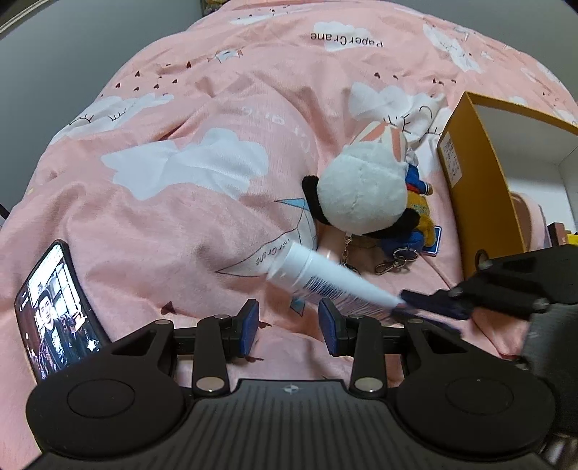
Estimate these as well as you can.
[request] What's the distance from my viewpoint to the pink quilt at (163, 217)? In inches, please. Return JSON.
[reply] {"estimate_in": 6.0}
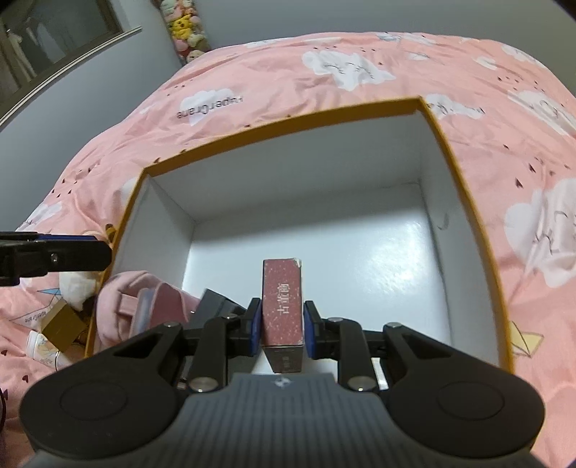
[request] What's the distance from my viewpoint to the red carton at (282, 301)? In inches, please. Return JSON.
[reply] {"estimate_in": 5.7}
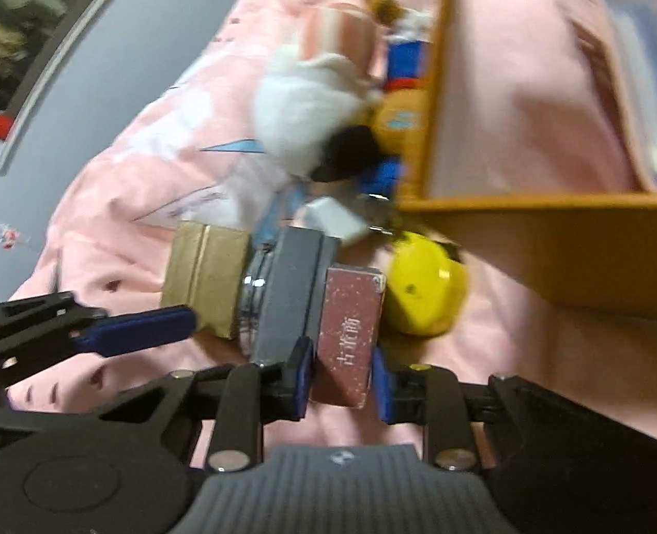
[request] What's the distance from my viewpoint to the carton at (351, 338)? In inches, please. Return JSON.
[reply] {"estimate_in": 5.8}
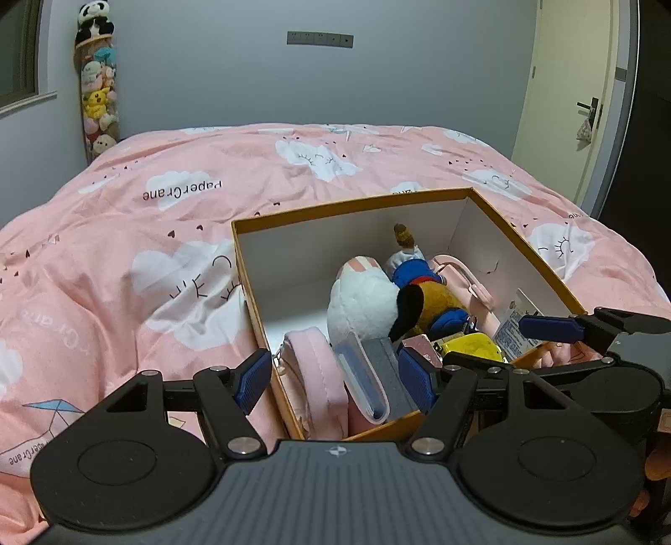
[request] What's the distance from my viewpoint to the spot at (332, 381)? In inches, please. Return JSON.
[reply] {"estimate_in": 7.3}
